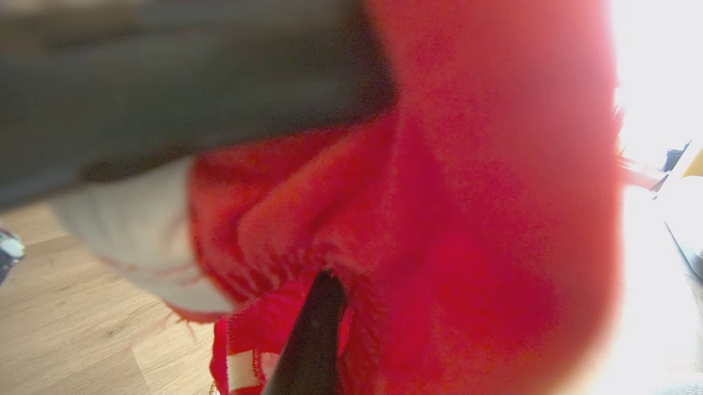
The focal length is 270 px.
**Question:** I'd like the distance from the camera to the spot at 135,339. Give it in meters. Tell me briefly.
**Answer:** In this image, the depth of the spot at 135,339 is roughly 0.541 meters.

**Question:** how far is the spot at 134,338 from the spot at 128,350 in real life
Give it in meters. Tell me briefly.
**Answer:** The distance from the spot at 128,350 to the spot at 134,338 is 0.038 meters.

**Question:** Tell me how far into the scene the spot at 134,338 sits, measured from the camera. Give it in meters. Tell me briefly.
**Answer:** Looking through the camera, the spot at 134,338 is about 0.541 meters away.

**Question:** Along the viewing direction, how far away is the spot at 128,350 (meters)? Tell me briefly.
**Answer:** The spot at 128,350 is at a depth of 0.506 meters.

